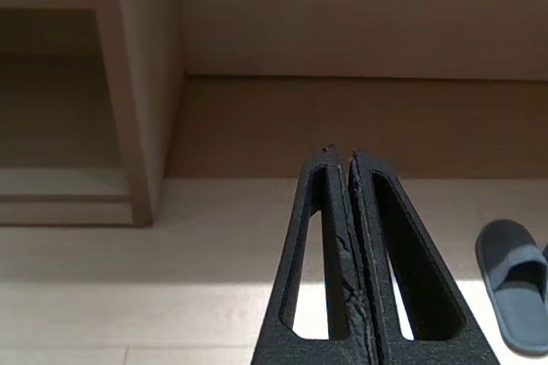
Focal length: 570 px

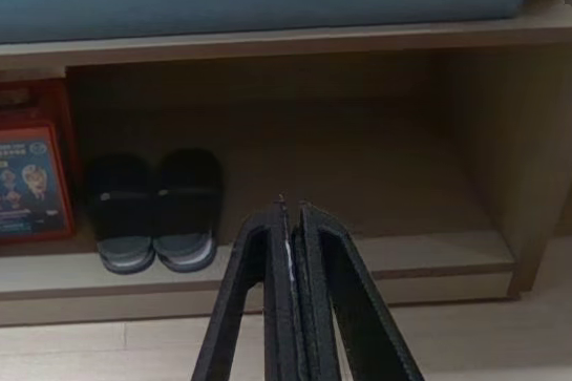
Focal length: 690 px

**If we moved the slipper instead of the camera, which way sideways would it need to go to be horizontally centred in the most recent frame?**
right

